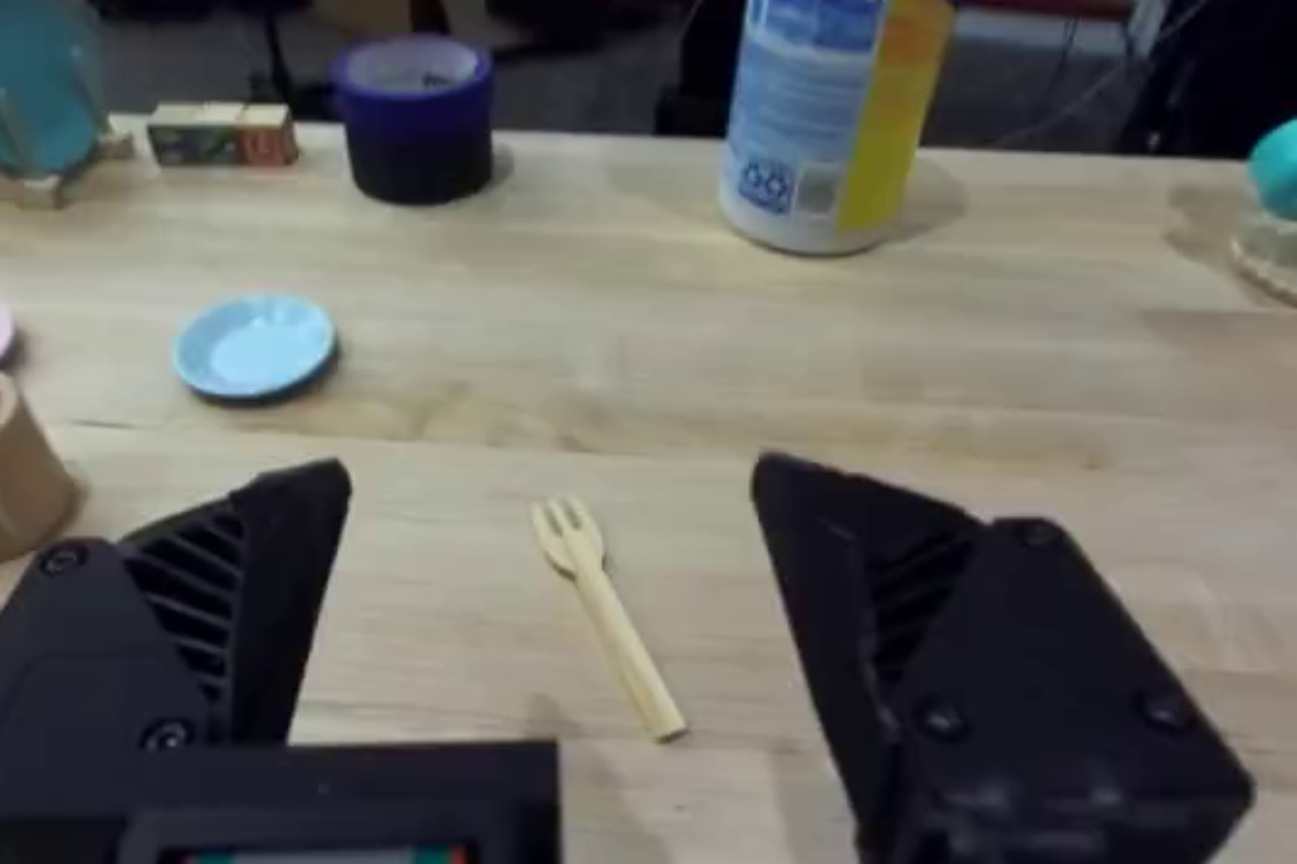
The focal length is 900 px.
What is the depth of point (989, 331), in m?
0.475
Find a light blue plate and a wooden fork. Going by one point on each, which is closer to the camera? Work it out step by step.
Light blue plate: at (258, 346), depth ≈ 45.7 cm
Wooden fork: at (564, 520), depth ≈ 37.6 cm
Comparison: 37.6 < 45.7
Closer to the camera: wooden fork
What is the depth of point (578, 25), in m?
2.798
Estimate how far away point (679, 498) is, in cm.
39.0
